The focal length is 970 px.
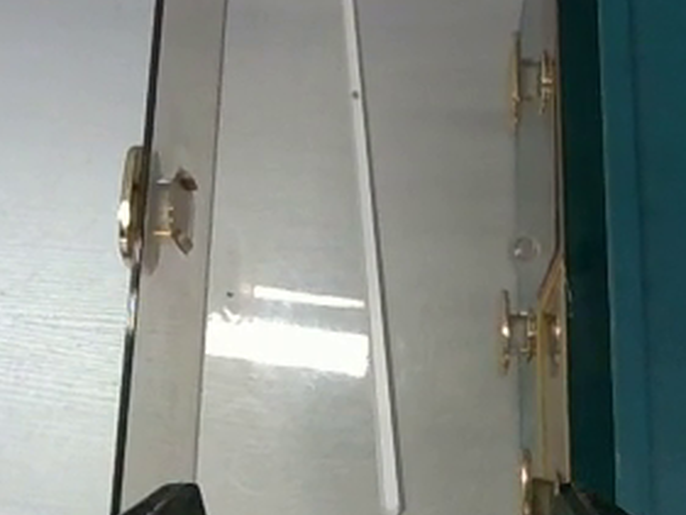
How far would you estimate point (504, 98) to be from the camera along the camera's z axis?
521 mm

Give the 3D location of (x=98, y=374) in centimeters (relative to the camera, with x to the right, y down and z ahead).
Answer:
(-12.3, 6.0, 48.7)

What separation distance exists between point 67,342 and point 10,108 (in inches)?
5.42

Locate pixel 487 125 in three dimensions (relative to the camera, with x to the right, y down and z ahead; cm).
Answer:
(7.6, -6.8, 51.6)

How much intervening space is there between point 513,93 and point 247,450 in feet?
0.76

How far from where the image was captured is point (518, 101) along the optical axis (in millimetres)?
518

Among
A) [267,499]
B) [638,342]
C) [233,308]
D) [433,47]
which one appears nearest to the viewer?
[638,342]

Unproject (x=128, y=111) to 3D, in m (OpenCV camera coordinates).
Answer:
(-0.115, -0.078, 0.534)

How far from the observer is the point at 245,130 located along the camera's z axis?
1.724 ft

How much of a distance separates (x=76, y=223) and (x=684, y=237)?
351 millimetres

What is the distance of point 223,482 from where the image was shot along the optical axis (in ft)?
1.52

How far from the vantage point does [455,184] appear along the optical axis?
507 mm

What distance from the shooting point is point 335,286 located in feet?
1.62

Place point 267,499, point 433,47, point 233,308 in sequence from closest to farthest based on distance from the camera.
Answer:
point 267,499 < point 233,308 < point 433,47

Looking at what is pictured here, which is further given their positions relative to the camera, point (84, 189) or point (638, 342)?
point (84, 189)

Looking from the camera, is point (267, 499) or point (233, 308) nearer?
point (267, 499)

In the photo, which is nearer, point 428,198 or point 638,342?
point 638,342

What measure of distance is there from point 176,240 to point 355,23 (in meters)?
0.28

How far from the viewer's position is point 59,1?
22.02 inches

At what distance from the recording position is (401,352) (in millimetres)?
479

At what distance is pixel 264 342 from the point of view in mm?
486

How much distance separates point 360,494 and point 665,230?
0.25 m

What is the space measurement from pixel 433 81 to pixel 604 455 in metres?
0.32
